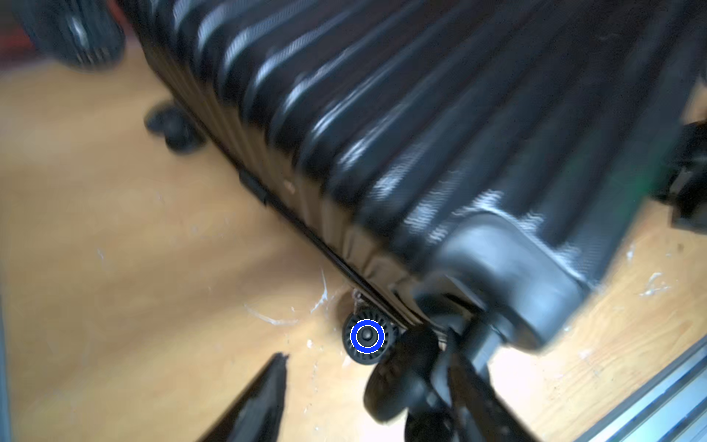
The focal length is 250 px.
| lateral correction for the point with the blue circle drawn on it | 12 millimeters right. |
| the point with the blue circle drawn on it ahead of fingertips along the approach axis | 126 millimeters. |
